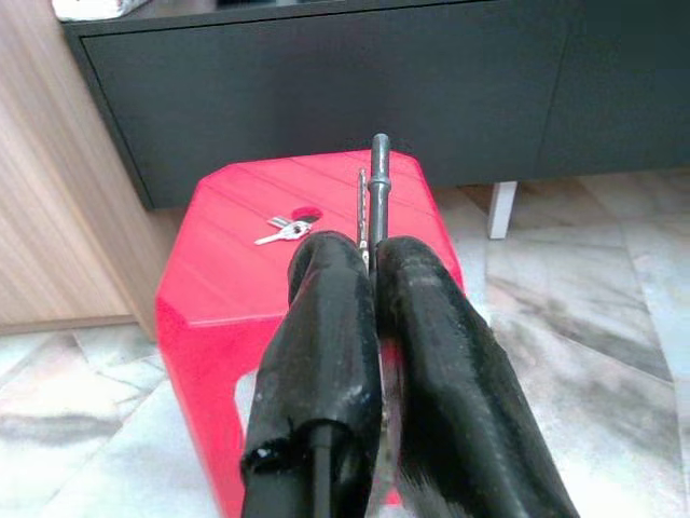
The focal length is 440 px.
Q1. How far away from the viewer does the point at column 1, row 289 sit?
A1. 764 millimeters

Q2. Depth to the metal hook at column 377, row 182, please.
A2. 112 millimeters

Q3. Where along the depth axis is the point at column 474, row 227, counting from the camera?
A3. 1075 millimeters

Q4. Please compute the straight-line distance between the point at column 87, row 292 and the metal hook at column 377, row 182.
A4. 814 millimeters

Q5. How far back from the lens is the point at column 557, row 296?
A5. 884 millimeters

